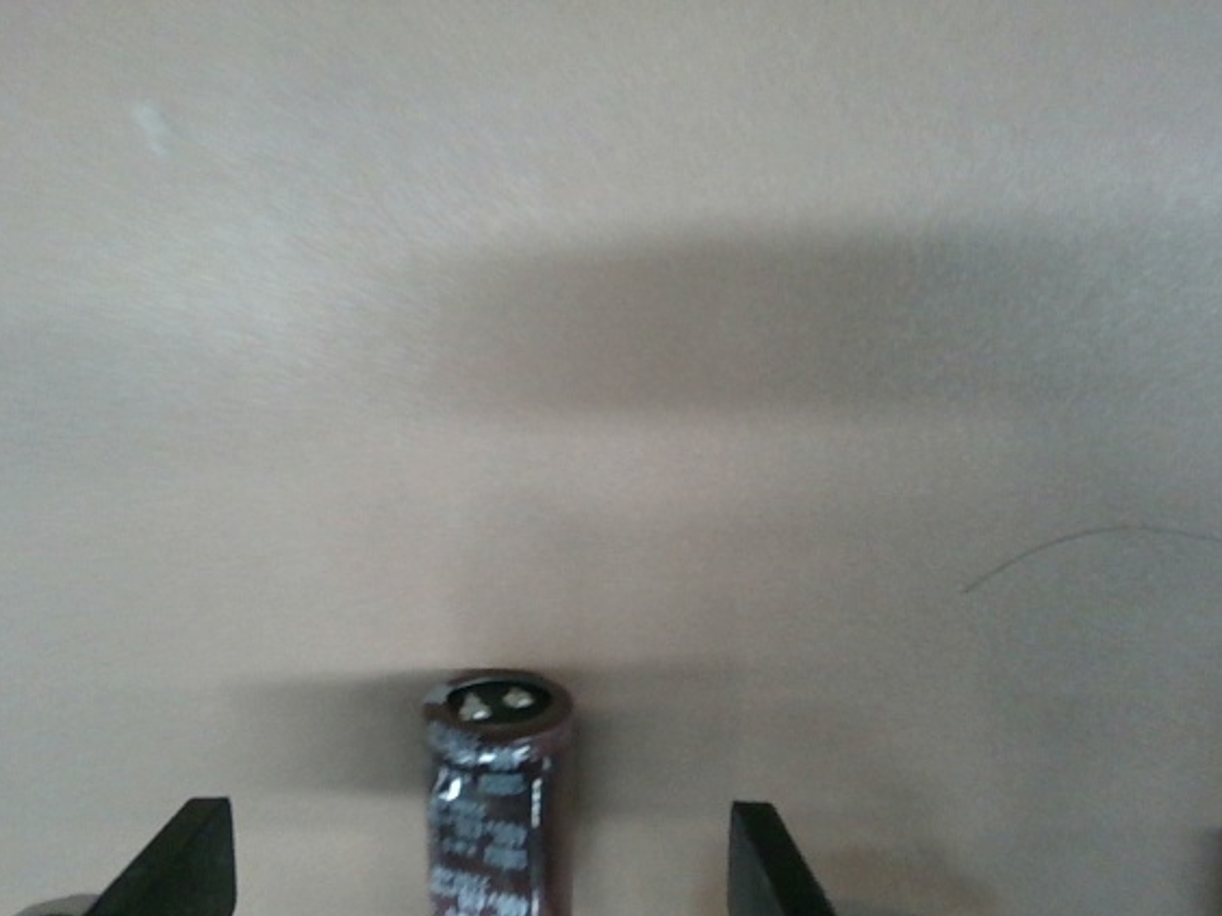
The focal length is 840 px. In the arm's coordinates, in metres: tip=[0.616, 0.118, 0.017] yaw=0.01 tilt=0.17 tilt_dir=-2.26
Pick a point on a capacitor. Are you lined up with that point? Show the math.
Capacitor: pixel (493, 832)
Spot straight below the gripper: (481, 848)
Gap right in the picture ≈ 0.003 m
Gap up in the picture ≈ 0.007 m
Picture right, in the arm's axes = (cos(yaw), sin(yaw)) = (cos(0.01), sin(0.01)) = (1.000, 0.010)
Picture up, in the arm's axes = (-sin(yaw), cos(yaw)) = (-0.010, 1.000)
Move = gap right × picture right + gap up × picture up = 0.003 × (1.000, 0.010) + 0.007 × (-0.010, 1.000) = (0.003, 0.007) m
Target = tip + move = (0.616, 0.118) + (0.003, 0.007) = (0.619, 0.125) m
Distance to move = √(0.003² + 0.007²) = 0.008 m
Lined up (within 0.02 m)? 0.008 < 0.02, so yes
